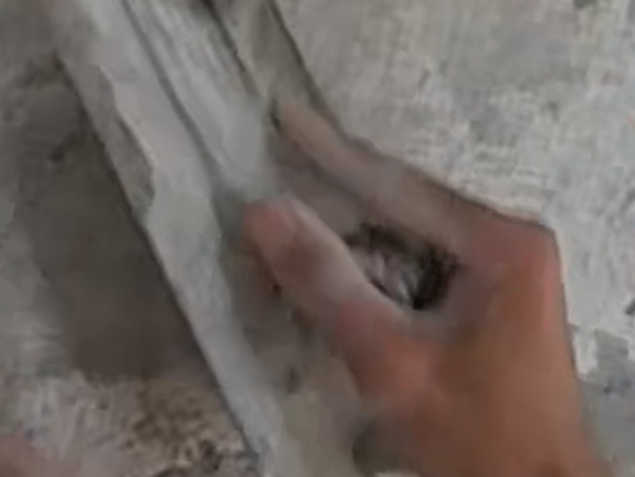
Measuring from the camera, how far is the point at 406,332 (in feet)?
1.308

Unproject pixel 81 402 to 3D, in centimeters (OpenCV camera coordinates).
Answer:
(-8.2, 5.7, 50.6)

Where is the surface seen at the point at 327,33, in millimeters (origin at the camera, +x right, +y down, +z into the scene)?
(3, -64, 436)

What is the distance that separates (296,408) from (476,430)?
0.076m

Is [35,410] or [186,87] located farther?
[35,410]

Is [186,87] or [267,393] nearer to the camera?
[186,87]

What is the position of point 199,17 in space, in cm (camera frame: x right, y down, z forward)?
(-3.3, -6.2, 39.2)

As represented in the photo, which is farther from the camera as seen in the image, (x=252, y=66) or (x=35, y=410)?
(x=35, y=410)

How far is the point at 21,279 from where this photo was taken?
45.6 centimetres

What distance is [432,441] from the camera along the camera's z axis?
1.325 feet

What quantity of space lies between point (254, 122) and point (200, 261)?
0.143 ft

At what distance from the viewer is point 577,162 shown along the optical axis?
0.517 m

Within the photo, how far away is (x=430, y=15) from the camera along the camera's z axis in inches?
17.59

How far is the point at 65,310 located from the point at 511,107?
0.167 m

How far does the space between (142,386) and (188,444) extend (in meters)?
0.037

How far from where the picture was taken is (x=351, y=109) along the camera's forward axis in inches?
18.12

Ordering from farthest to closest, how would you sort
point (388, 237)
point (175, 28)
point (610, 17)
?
1. point (610, 17)
2. point (388, 237)
3. point (175, 28)

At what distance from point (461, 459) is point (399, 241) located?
0.068 metres

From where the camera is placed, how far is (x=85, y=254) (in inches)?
18.07

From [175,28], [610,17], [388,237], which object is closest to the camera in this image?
[175,28]

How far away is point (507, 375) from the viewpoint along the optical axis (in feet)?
1.321

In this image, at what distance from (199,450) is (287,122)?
17.0 centimetres

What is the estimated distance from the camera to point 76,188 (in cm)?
43.9
